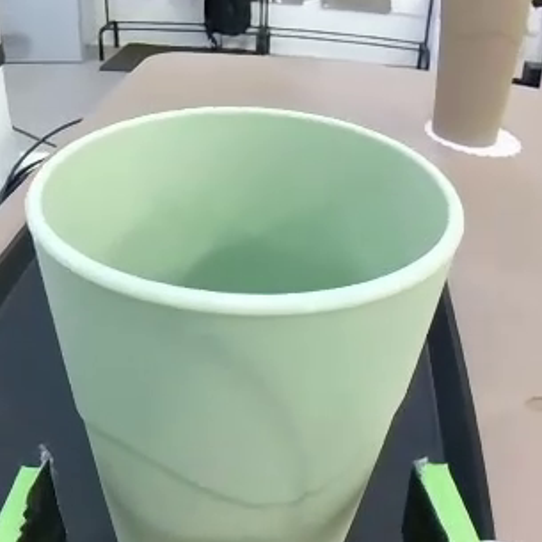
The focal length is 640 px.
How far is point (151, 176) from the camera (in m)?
0.161
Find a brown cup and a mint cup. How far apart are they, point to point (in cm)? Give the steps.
Brown cup: at (484, 9), depth ~ 48.2 cm
Mint cup: at (246, 260), depth ~ 18.1 cm
Gap across the image ~ 32.2 cm
Depth gap = 48.2 - 18.1 = 30.1 cm
Straight-line distance = sqrt(gap across the image**2 + depth gap**2) = sqrt(32.2**2 + 30.1**2) = 44.1 cm
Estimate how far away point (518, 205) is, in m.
0.472
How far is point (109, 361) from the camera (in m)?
0.109
